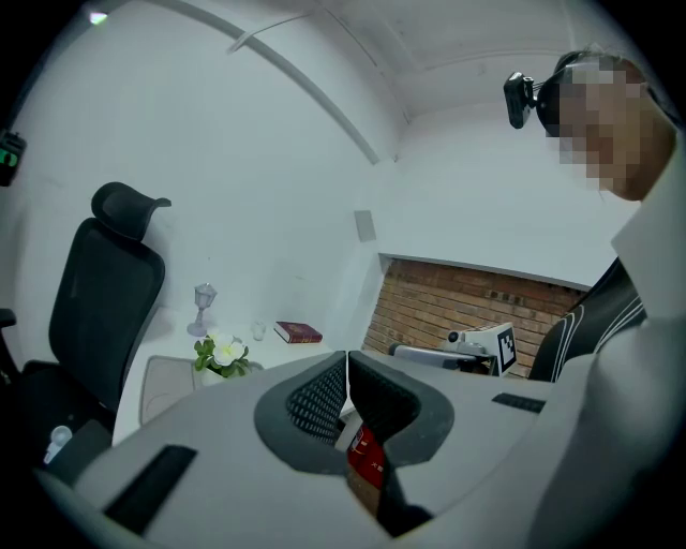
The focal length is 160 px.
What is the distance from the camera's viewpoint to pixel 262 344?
591mm

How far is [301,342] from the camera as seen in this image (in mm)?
754

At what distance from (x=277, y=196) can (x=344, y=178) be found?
19.29 inches

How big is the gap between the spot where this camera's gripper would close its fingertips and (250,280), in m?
0.731

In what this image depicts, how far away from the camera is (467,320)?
74.7 cm

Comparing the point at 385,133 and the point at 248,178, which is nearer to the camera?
the point at 248,178

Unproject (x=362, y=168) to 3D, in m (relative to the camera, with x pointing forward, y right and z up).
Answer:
(1.074, 0.143, 0.775)

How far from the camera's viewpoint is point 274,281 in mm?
778

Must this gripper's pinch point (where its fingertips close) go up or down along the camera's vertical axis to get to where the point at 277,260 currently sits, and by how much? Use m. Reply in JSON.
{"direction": "up", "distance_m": 0.119}

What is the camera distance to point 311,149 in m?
0.779

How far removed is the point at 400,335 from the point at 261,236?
3.214 feet

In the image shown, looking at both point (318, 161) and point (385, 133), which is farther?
point (385, 133)

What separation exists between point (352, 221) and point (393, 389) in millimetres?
1099

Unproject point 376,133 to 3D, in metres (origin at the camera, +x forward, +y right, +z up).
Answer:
(1.050, 0.268, 1.127)

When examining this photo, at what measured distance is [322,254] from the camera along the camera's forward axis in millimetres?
954

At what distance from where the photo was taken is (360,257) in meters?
1.111

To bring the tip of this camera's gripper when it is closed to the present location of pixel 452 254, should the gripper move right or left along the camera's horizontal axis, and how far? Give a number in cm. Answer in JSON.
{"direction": "right", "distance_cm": 59.4}

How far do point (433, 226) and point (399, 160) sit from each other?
802 mm

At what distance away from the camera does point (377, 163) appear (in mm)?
1141

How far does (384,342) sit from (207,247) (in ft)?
3.667

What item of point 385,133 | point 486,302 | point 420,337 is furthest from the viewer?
point 385,133

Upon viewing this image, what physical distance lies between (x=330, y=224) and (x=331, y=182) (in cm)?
26.2

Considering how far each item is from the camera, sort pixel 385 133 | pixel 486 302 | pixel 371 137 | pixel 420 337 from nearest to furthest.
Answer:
pixel 486 302
pixel 420 337
pixel 371 137
pixel 385 133

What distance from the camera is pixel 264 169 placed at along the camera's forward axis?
641 millimetres

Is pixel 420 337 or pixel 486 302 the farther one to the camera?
pixel 420 337

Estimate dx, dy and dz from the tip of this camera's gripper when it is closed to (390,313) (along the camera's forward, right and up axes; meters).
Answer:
(0.952, 0.314, -0.223)

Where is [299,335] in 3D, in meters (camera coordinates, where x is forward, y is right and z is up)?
(0.740, -0.212, -0.300)
